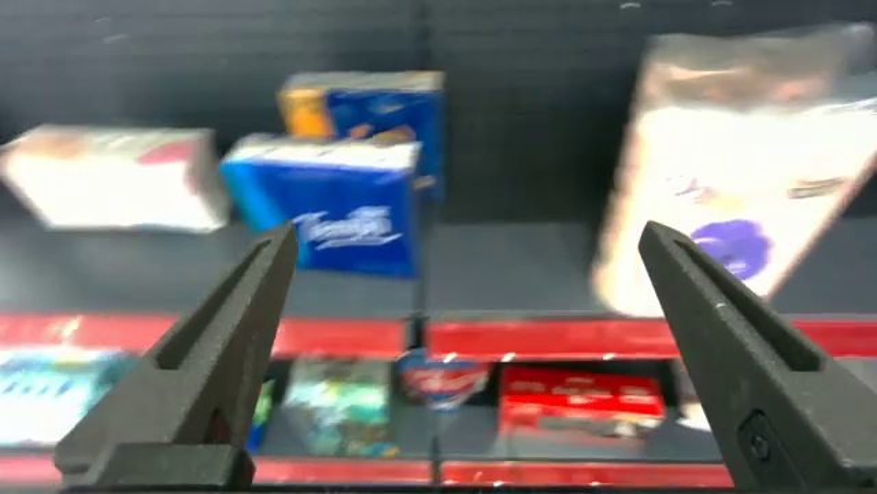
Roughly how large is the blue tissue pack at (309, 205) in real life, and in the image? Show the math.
Physical span: about 16.8 cm
Opposite edges: (237, 202), (414, 210)
Span in the image = sqrt((414 - 237)^2 + (210 - 202)^2) = 177 px
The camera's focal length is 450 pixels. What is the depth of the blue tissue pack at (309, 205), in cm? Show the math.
Distance = focal length * physical span / span in the image = 450 * 16.8 / 177 = 42.7 cm
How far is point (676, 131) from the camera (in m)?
0.315
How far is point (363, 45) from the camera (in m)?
0.533
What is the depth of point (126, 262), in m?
0.494
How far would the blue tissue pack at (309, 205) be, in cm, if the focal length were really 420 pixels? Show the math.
Distance = focal length * physical span / span in the image = 420 * 16.8 / 177 = 39.9 cm
